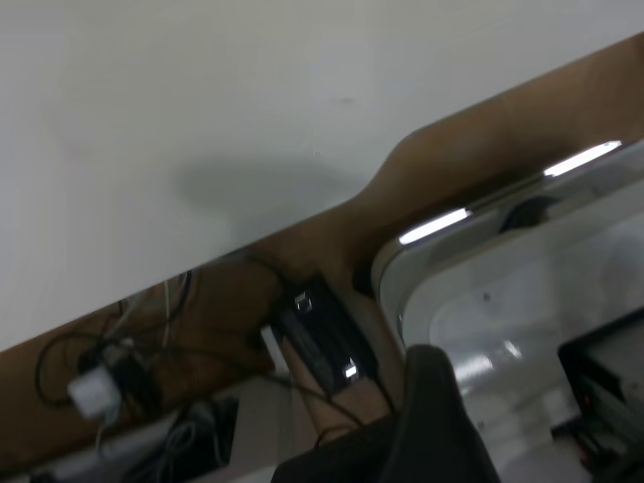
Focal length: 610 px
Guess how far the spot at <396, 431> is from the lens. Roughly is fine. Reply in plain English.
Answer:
It's about 97 mm away.
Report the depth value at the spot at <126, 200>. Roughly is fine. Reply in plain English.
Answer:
The depth is 394 mm.
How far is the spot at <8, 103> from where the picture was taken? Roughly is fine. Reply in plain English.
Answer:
Depth: 382 mm.
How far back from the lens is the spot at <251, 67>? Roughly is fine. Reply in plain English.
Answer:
Depth: 386 mm.
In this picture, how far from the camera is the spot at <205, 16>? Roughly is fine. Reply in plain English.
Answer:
381 mm from the camera.
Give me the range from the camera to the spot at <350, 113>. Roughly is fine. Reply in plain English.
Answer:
393 mm, roughly.
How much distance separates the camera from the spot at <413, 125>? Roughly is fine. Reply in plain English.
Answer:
Maybe 396 mm.
